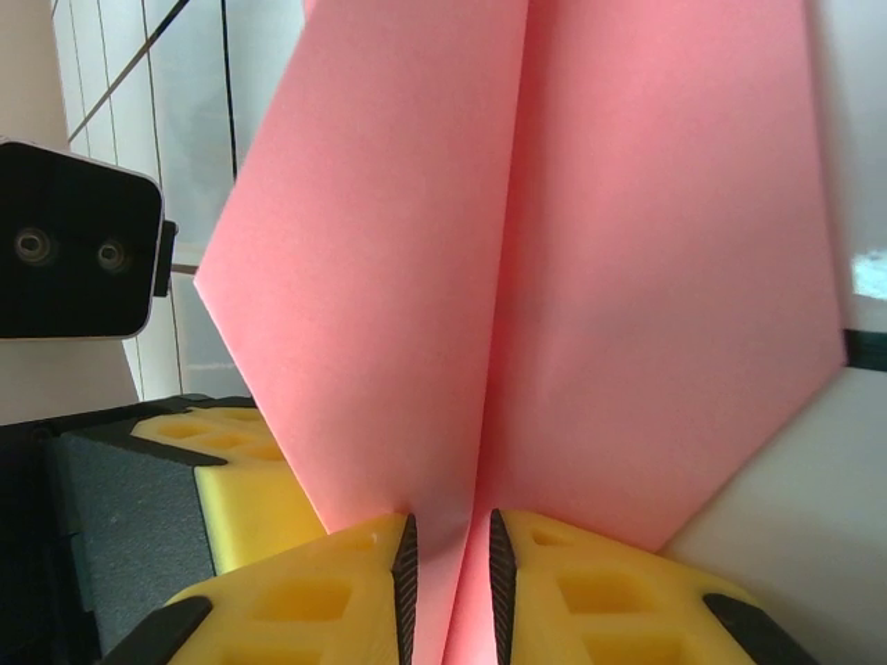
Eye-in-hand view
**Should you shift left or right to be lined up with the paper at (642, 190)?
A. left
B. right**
B

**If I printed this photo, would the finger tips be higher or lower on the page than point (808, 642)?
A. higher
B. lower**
A

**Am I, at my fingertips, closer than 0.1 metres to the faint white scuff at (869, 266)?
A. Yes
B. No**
A

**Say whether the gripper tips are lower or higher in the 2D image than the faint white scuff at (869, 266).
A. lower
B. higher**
A

